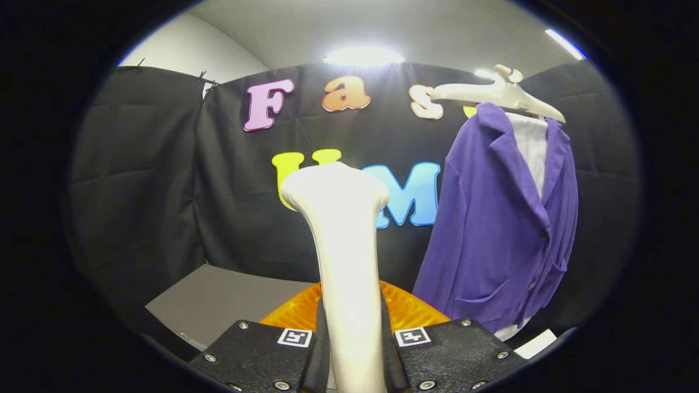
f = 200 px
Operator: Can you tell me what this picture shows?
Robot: A gripper holds a long, pale object in front of a black curtain decorated with colourful letters, with a piece of clothing on a hanger to the right.
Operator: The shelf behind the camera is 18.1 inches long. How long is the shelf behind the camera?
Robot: 18.1 inches
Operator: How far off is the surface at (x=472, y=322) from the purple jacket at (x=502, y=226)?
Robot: Around 280 mm.
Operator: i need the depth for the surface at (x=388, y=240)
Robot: Around 849 mm.
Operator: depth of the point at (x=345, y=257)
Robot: Roughly 113 mm from the viewpoint.
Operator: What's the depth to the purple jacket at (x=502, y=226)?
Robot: It's 254 mm away.
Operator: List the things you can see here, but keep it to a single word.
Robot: Letters
